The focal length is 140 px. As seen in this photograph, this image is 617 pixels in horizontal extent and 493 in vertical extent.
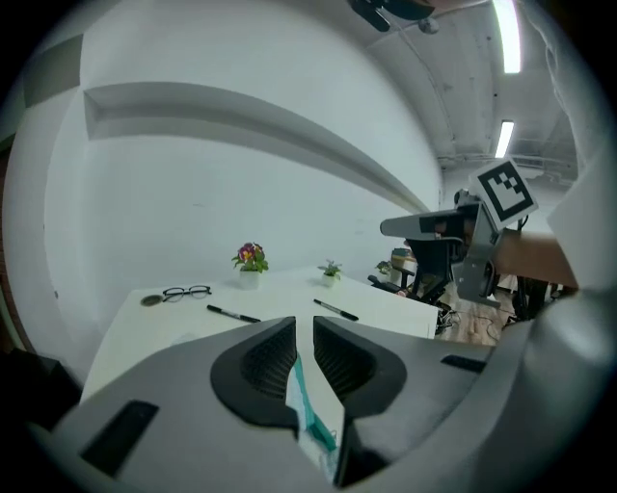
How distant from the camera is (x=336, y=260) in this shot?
1043 millimetres

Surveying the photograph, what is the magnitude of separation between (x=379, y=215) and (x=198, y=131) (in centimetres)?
146.8

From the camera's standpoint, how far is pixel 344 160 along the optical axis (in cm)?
92.9

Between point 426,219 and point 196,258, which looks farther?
point 196,258

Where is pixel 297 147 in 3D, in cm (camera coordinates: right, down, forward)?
(-5.5, -54.8, 71.8)

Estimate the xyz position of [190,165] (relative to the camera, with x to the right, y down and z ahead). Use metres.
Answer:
(-0.476, -0.331, 0.453)

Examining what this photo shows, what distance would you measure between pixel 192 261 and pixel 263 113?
0.727 meters

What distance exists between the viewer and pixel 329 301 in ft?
1.401

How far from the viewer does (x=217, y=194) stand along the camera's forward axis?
0.543 meters

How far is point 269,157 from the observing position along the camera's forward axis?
64.3 cm

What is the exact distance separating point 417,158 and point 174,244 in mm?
2630

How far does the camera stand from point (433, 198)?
93.89 inches

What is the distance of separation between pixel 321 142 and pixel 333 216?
46.9cm

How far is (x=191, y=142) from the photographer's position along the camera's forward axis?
430 millimetres

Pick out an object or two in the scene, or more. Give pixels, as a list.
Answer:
- pouch [310, 419]

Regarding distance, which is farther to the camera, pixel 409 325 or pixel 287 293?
pixel 287 293

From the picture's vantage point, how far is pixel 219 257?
1.935 ft

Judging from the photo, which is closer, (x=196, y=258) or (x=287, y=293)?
(x=287, y=293)
